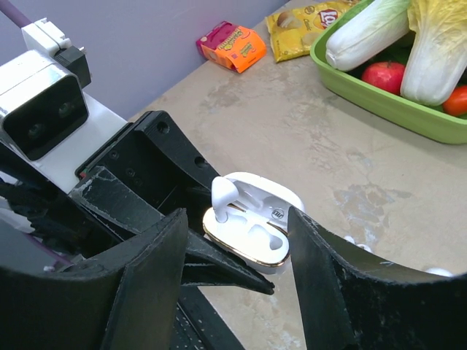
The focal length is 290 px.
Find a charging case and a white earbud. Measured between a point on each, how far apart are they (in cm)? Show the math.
Charging case: pixel (253, 232), depth ~ 15.8 cm
White earbud: pixel (224, 192), depth ~ 15.5 cm
Gap across the image ~ 2.7 cm
Depth gap = 15.8 - 15.5 = 0.3 cm
Straight-line distance = sqrt(gap across the image**2 + depth gap**2) = sqrt(2.7**2 + 0.3**2) = 2.7 cm
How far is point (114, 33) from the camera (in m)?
0.609
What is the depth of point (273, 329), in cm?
39.0
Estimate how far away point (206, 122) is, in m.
0.632
